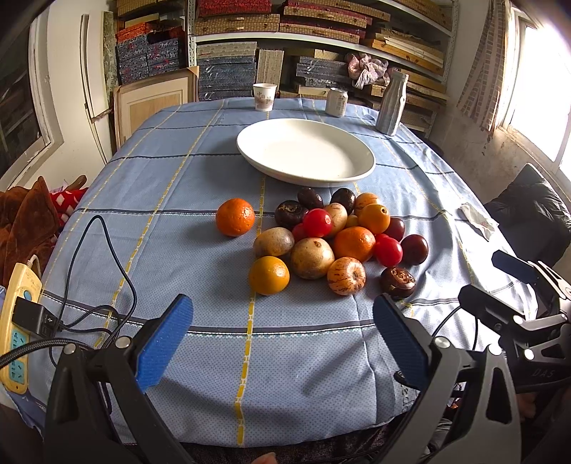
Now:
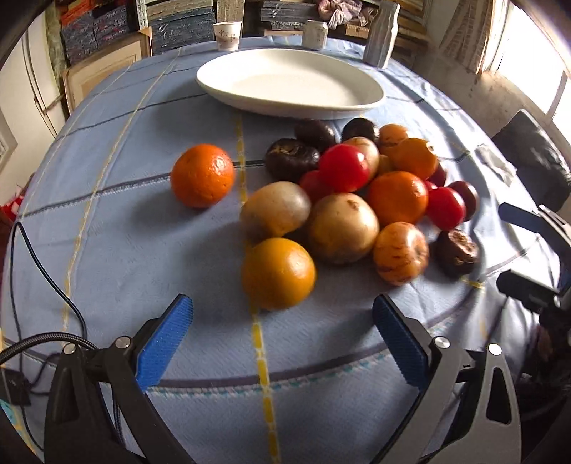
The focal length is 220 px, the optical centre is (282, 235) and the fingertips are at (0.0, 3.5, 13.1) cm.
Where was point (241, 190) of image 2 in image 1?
[258, 230]
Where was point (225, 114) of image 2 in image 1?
[255, 175]
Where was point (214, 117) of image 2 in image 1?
[247, 176]
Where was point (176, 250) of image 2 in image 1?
[211, 258]
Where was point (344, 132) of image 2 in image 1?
[332, 198]
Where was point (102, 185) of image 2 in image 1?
[162, 207]
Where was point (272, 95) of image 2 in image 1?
[285, 168]
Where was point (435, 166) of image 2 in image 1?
[388, 224]
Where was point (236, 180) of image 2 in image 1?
[255, 223]
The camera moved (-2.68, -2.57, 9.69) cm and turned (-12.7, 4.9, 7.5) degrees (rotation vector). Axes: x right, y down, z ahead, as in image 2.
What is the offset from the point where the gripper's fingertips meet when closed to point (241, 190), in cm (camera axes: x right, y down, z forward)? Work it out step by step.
Same point in image 1: (258, 230)
Lens distortion: small
Without the rotation = (258, 230) rotated by (12.7, -4.9, -7.5) degrees = (234, 184)
Parallax in x = 234 - 241 = -7 px, too small to triangulate
Estimated depth ≈ 16.6 cm
Right of the camera = (x - centre x) * depth / focal length = (241 - 282) * 16.6 / 220 = -3.1 cm
Down from the camera = (y - centre y) * depth / focal length = (190 - 235) * 16.6 / 220 = -3.4 cm
Offset = (right, down, depth) - fingertips = (-3.1, -3.4, 16.6) - (0.0, 3.5, 13.1) = (-3.1, -6.9, 3.5) cm
Would closing now pinch that exact spot? no
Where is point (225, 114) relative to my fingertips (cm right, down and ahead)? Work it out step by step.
Same point in image 1: (255, 175)
Lens distortion: too large to triangulate
Estimated depth ≈ 22.1 cm
Right of the camera ≈ -6.6 cm
Down from the camera ≈ -13.9 cm
Offset = (right, down, depth) - fingertips = (-6.6, -13.9, 22.1) - (0.0, 3.5, 13.1) = (-6.6, -17.4, 9.0) cm
Would closing now pinch that exact spot? no
